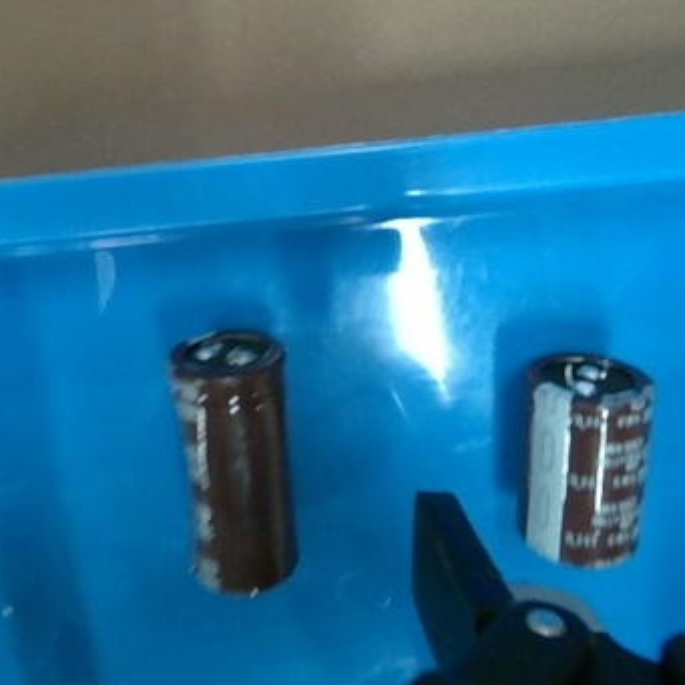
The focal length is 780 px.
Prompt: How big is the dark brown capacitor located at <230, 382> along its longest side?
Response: 0.066 m

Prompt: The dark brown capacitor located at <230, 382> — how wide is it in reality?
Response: 0.024 m

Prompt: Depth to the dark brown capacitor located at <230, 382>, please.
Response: 0.180 m

